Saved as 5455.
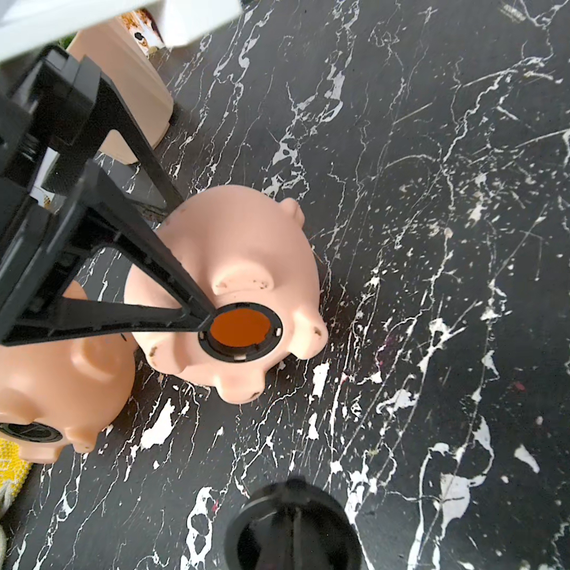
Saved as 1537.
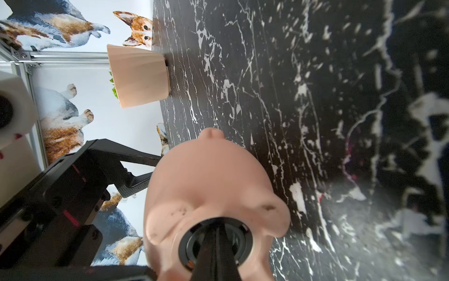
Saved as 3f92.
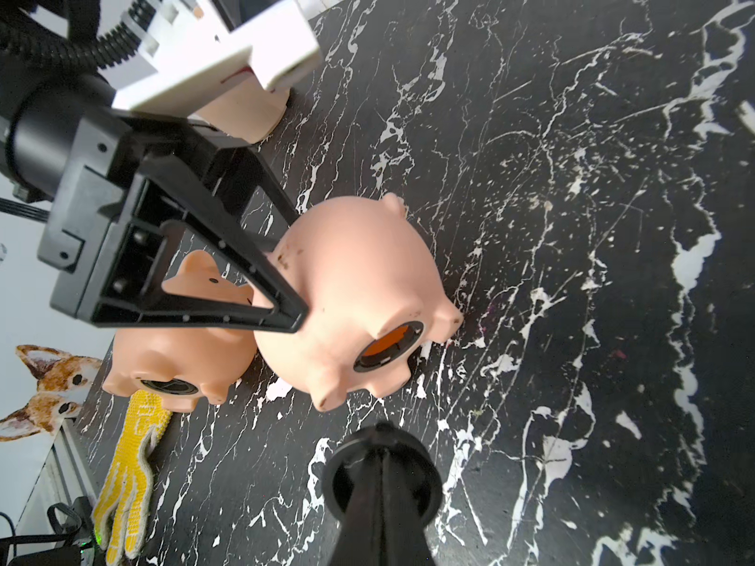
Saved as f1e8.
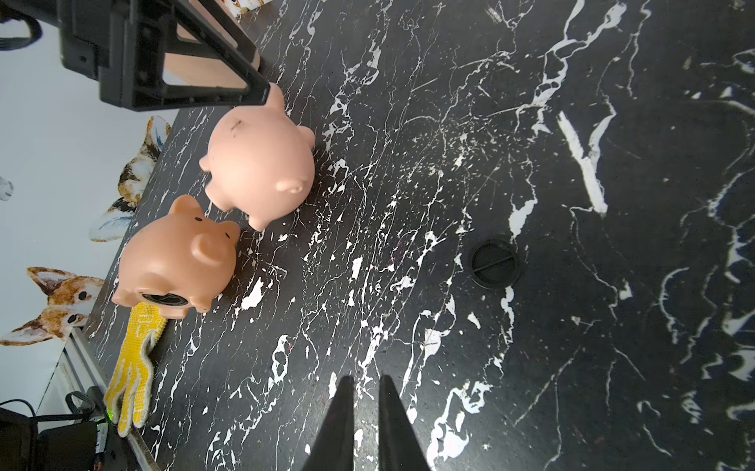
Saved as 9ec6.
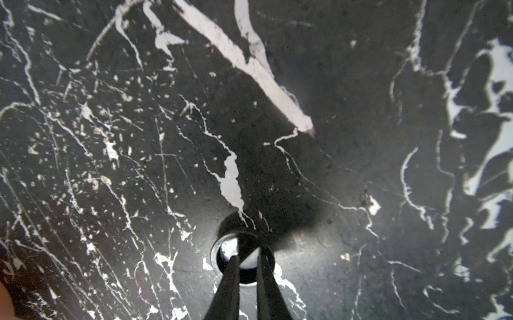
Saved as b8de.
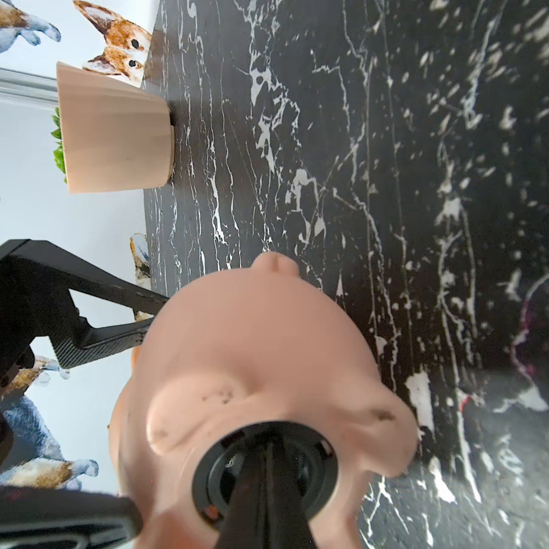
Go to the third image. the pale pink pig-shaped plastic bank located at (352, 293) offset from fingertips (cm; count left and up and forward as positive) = [+1.6, +2.2, +6.2]
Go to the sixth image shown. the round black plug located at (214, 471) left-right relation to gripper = left
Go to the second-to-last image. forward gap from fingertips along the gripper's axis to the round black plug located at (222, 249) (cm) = 1.0
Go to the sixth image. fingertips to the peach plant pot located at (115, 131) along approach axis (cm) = 31.3
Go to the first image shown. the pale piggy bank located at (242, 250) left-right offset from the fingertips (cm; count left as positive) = +2.7
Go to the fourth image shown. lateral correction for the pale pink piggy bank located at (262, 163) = left
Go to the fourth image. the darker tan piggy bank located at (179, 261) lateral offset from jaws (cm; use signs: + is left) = +19.5
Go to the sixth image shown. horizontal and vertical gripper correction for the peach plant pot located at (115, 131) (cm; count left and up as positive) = [+17.6, +7.1]
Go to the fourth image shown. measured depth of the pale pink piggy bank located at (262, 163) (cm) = 24.8
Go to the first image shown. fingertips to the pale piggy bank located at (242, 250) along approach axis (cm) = 10.2
